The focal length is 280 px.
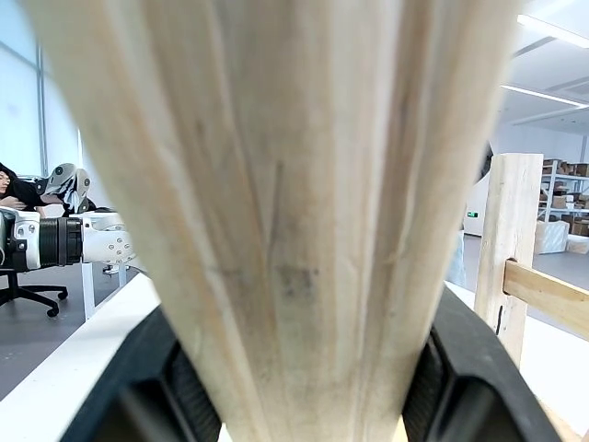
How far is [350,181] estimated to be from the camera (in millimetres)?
42

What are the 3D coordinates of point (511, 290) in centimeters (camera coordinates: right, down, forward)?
(19.8, 5.3, 27.0)

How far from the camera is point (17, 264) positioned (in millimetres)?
335

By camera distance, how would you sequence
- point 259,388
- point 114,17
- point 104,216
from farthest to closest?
point 104,216 > point 259,388 > point 114,17

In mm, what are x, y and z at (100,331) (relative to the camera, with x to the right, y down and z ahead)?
(-286, 134, 391)

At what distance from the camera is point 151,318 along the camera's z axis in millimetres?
65

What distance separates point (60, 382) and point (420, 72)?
16.50 inches

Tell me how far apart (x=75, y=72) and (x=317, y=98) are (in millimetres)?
30

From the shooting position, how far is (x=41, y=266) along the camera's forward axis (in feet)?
1.160

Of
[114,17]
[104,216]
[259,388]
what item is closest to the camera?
[114,17]

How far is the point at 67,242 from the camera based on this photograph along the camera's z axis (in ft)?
1.177

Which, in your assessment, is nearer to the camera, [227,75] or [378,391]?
[227,75]

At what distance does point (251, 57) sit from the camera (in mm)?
34

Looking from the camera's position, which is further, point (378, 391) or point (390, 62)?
point (378, 391)

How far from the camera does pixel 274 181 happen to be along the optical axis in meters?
0.041

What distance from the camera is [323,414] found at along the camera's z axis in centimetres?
6.4

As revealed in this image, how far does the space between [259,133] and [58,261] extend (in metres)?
0.446

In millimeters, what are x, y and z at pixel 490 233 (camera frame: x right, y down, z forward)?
(181, -1, 274)

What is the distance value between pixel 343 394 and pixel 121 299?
570 millimetres

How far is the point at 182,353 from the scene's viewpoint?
0.188 ft

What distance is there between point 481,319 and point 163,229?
0.067m

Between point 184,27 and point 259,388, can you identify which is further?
point 259,388

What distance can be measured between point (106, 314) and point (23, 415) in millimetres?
203
